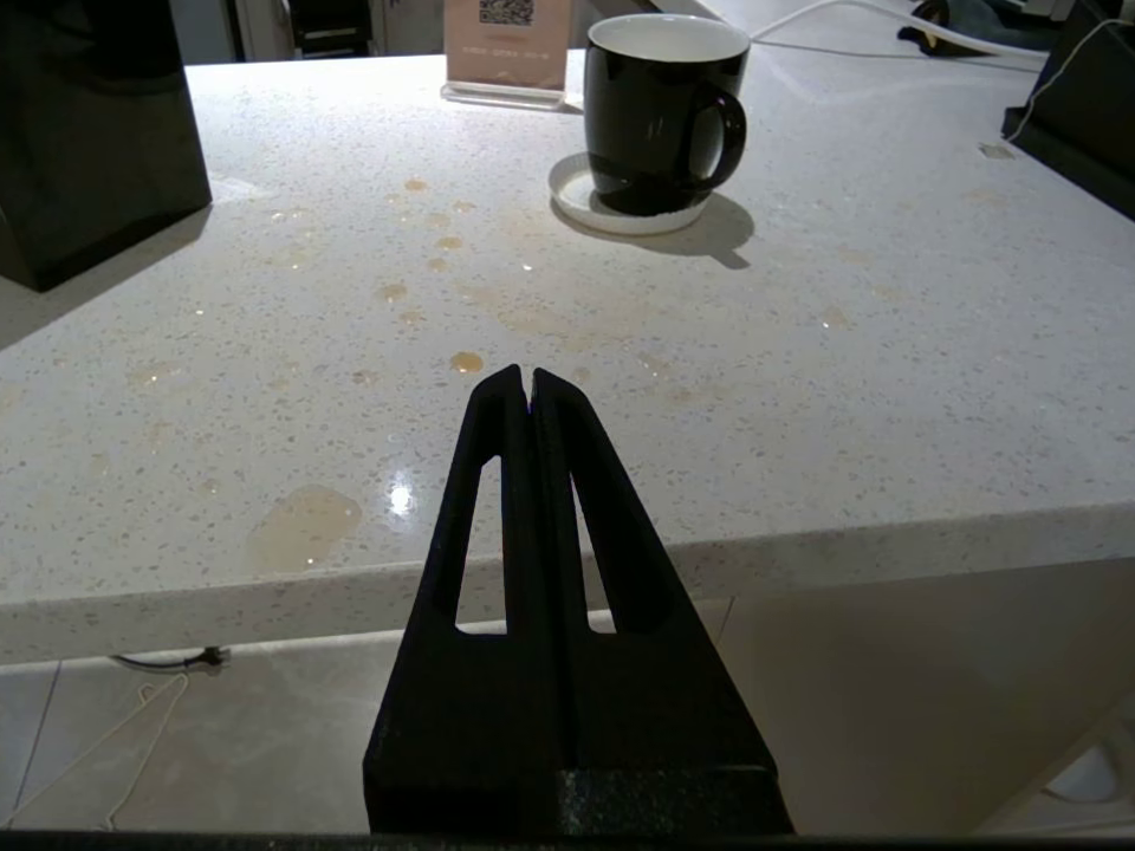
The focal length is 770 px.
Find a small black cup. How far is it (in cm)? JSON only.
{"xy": [667, 60], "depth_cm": 43.8}
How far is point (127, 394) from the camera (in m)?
0.363
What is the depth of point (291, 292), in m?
0.426
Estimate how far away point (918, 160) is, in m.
0.546
